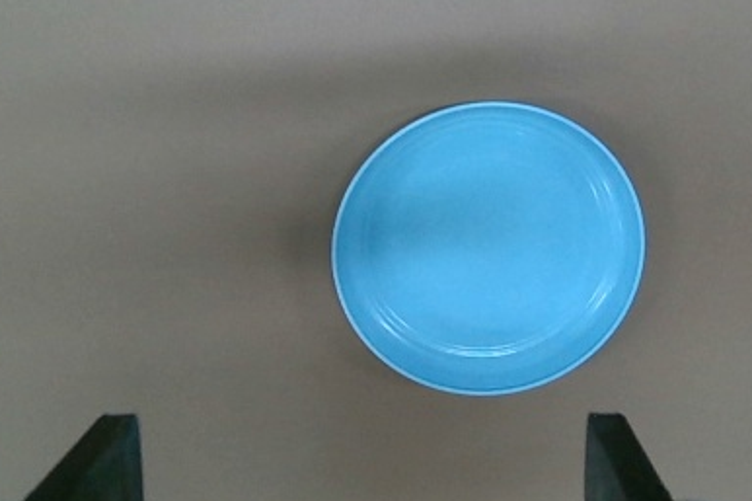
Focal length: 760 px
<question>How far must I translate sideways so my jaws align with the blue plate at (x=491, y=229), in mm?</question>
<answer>61 right</answer>
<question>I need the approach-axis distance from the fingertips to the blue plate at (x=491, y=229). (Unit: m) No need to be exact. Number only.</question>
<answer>0.33</answer>
